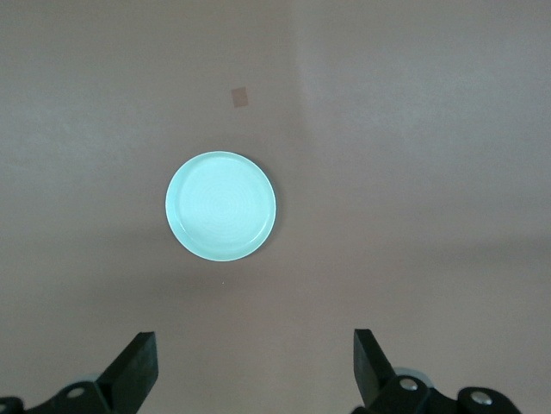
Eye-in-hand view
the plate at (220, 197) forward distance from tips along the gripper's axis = 41.0 centimetres
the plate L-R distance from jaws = Left 8.8 centimetres
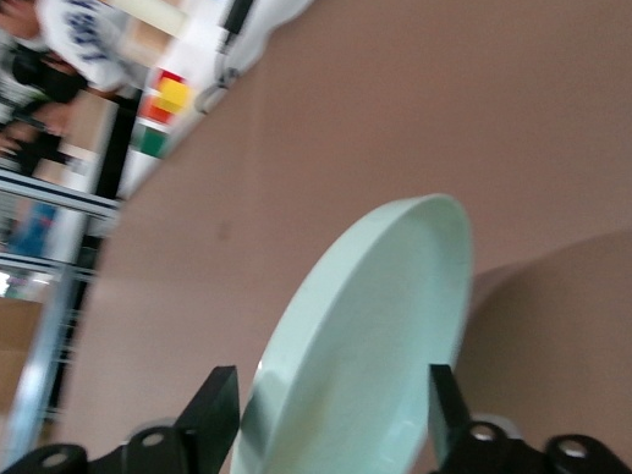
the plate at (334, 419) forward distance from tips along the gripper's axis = 2.9 centimetres
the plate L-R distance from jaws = Left 0.2 centimetres
